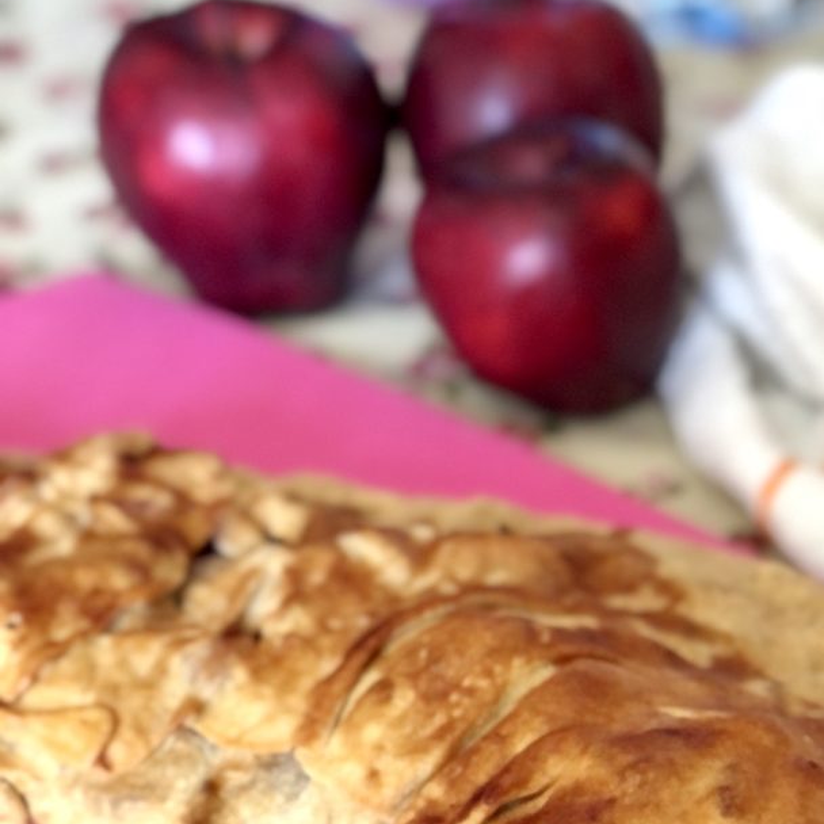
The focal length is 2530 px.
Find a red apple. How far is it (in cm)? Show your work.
Location: (245, 148)
Edges: (182, 8), (321, 305)
Span in pixels = √((321 − 182)² + (305 − 8)²) = 328 px
Real span ≈ 8.3 cm
Distance = focal length × real span / span in pixels = 2530 × 8.3 / 328 = 64.0 cm
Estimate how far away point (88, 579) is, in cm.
51.6
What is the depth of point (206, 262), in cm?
65.2
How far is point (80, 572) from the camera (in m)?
0.517
